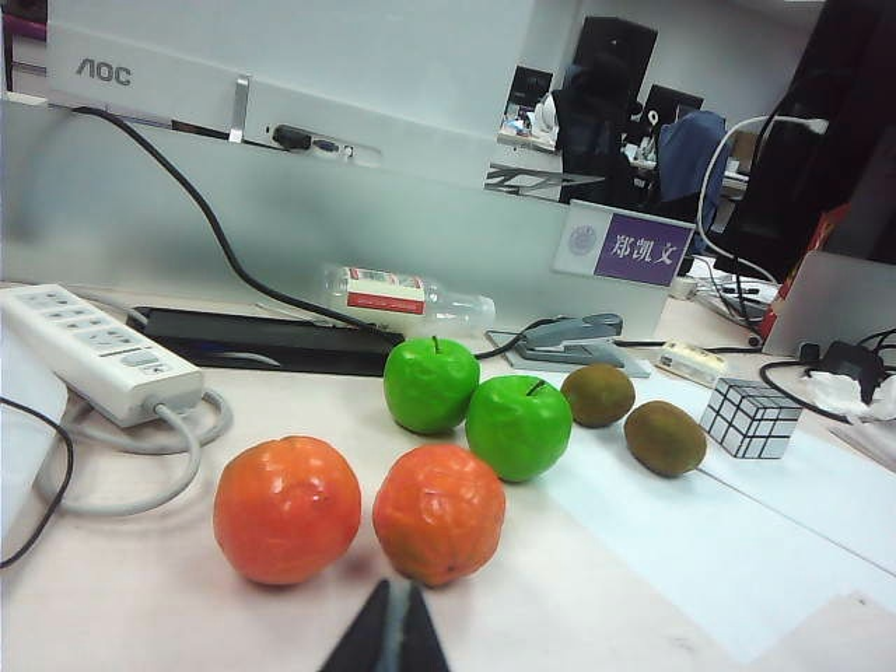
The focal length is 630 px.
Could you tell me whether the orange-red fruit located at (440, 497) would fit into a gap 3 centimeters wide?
no
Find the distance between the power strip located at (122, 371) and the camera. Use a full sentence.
The power strip located at (122, 371) appears at a camera distance of 42.2 centimeters.
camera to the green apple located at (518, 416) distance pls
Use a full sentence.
The green apple located at (518, 416) sits 45.5 centimeters from the camera.
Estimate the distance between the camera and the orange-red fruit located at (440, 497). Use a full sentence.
Measured from the camera, the orange-red fruit located at (440, 497) is 34.2 centimeters away.
